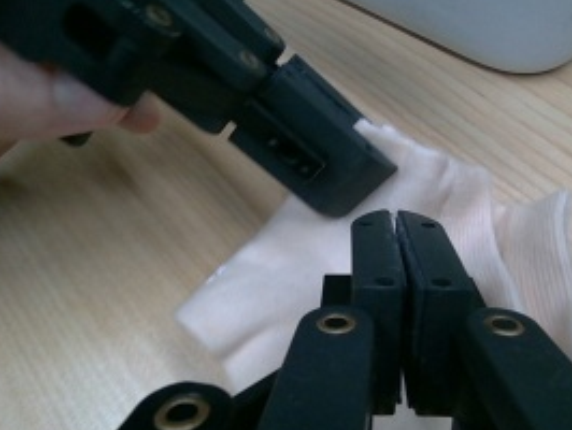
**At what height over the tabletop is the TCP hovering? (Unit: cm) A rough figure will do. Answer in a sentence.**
The tips are 3 centimetres up.

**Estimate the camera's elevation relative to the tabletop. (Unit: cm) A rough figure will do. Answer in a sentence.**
The camera is at 13 centimetres.

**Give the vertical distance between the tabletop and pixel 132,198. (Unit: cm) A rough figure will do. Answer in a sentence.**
Its height is 0 centimetres.

